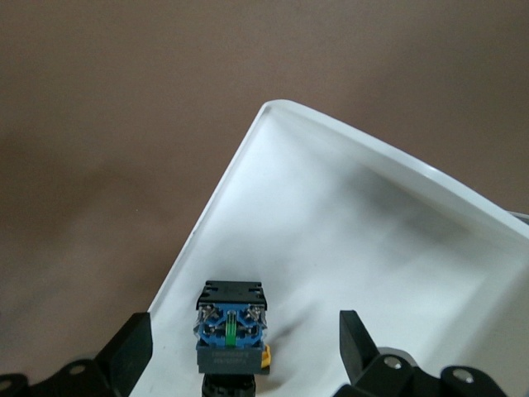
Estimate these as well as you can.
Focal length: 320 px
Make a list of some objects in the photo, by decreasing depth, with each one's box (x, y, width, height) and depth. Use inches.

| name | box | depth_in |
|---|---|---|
| white plastic tray | [133, 100, 396, 297] | 7.6 |
| blue black electrical switch | [193, 281, 78, 94] | 6.4 |

